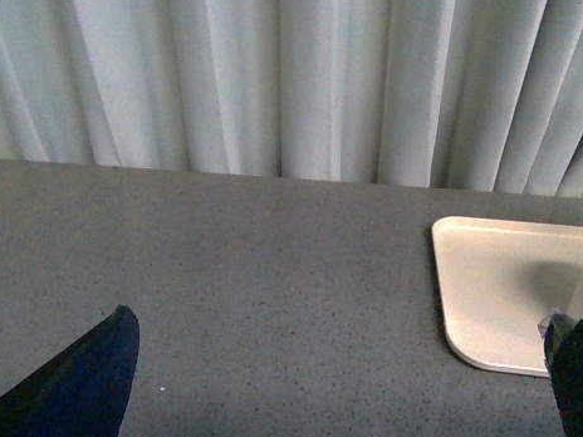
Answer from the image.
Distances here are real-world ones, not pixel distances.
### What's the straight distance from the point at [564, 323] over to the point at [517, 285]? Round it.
Between the point at [564, 323] and the point at [517, 285], the distance is 43 centimetres.

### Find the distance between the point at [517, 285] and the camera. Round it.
Looking through the camera, the point at [517, 285] is about 49 centimetres away.

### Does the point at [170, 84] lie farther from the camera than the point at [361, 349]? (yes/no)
yes

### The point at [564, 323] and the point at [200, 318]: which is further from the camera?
Out of the point at [564, 323] and the point at [200, 318], the one further from the camera is the point at [200, 318].

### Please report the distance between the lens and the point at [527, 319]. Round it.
In camera coordinates, the point at [527, 319] has a depth of 45 centimetres.

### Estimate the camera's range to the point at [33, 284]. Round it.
From where the picture was taken, the point at [33, 284] is about 49 centimetres away.

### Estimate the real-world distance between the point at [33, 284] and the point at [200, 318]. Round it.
The straight-line distance between the point at [33, 284] and the point at [200, 318] is 18 centimetres.

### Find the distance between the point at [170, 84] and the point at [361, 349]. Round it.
As the crow flies, the point at [170, 84] to the point at [361, 349] is 43 centimetres.

